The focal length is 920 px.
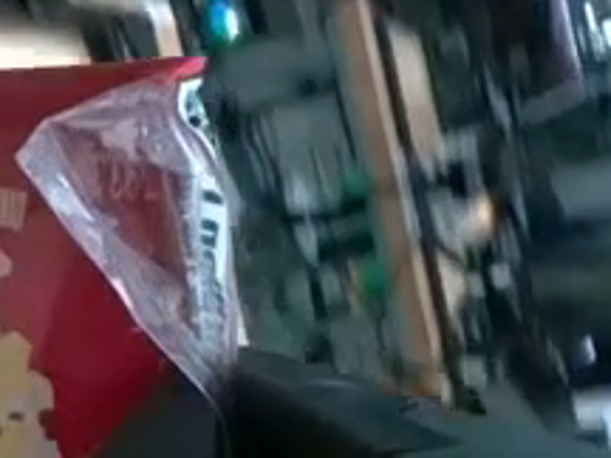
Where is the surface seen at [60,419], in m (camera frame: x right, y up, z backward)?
(-0.031, -0.024, -0.112)

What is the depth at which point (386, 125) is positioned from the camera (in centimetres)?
179.6

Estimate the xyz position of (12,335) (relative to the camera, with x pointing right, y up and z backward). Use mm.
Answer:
(-38, -14, -114)

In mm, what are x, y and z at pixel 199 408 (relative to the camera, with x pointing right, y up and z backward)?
(-10, -17, -87)

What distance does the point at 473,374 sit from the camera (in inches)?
87.43

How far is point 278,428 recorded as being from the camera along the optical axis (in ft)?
0.276

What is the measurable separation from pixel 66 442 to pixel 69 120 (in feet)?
0.132

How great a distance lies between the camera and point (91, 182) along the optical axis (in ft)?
0.349

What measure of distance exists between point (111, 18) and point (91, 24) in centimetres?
2.0

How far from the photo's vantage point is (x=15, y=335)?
0.373 ft

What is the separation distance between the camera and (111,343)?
111 mm

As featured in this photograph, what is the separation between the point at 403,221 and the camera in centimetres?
182.9

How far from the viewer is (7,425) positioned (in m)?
0.113

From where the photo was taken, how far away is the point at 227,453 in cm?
8.4
